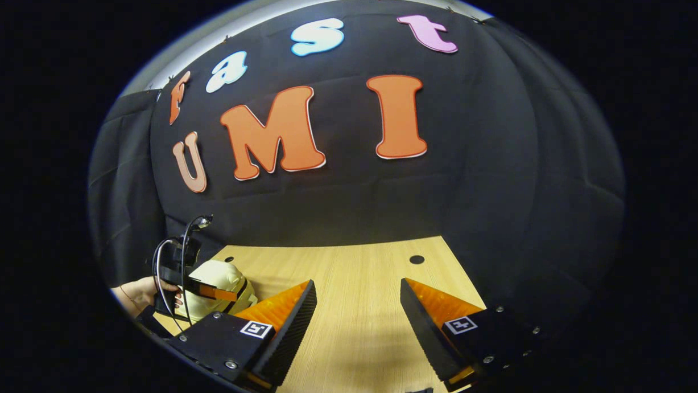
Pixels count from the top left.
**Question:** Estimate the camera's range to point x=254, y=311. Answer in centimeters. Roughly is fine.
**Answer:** 8 cm

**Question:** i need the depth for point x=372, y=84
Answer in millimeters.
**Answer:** 445 mm

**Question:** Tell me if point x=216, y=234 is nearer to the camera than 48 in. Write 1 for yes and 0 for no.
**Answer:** 1

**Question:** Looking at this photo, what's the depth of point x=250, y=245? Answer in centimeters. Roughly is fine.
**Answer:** 76 cm

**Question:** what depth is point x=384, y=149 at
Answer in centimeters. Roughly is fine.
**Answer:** 53 cm

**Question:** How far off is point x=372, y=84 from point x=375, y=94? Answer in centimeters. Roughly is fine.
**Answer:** 4 cm

